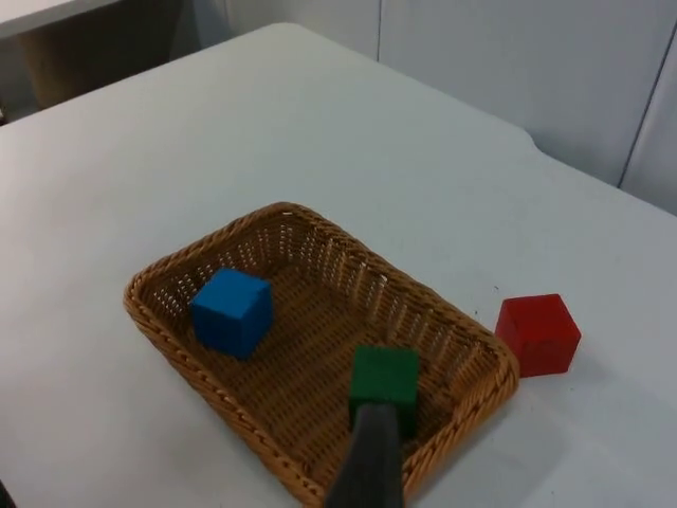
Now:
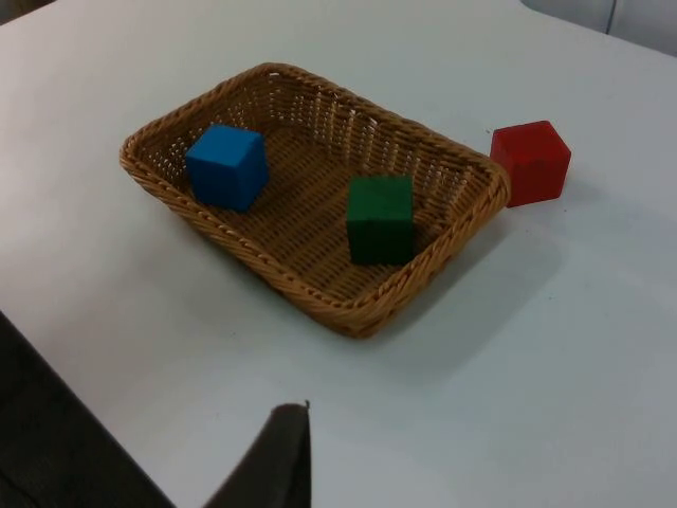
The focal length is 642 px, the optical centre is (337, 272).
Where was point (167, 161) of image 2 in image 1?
[172, 298]
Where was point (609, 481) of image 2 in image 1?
out of view
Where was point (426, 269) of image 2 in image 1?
[429, 466]
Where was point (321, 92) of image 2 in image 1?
[332, 239]
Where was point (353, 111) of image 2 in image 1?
[364, 264]
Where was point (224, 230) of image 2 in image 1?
[222, 396]
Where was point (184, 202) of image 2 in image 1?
[184, 358]
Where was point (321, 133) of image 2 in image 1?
[329, 277]
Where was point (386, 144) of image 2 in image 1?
[394, 302]
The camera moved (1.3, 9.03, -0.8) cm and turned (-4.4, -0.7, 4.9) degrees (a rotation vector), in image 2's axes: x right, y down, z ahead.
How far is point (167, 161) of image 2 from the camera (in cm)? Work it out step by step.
In image 1: (172, 298)
Lens distortion: small
Corrected for the turn = (172, 298) rotated by (4.4, 0.7, -4.9) degrees = (181, 262)
Shift in y = 262 - 161 = 101 px
Pixels from centre = 262 - 272 = -10 px
Depth = (focal length * move down - pixels from centre * move ahead) / shift = (642 * 9.03 - (-10) * (-0.8)) / 101 = (5797.26 - 8) / 101 = 5789.26 / 101 = 57.3 cm
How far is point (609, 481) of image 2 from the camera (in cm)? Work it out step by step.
In image 1: out of view, so can't triangulate
Depth ~ 39.5 cm
